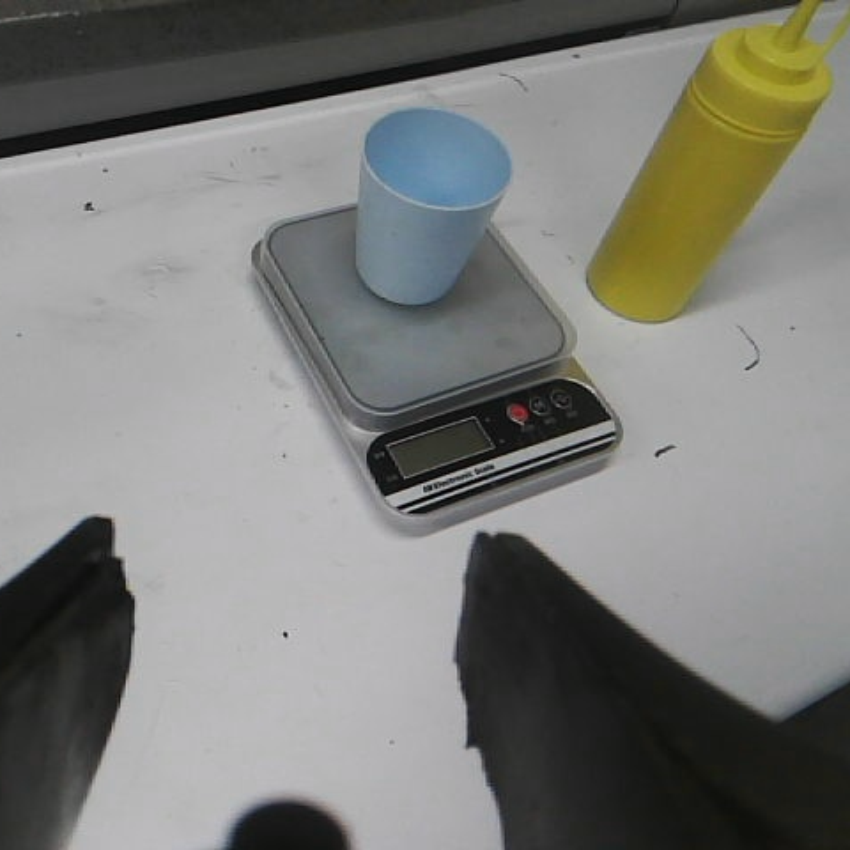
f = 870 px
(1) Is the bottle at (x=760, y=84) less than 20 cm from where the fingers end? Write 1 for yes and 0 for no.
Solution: 0
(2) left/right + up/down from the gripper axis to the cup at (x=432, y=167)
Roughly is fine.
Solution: Right: 7 cm, then up: 2 cm
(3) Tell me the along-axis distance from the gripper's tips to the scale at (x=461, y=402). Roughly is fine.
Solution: 33 cm
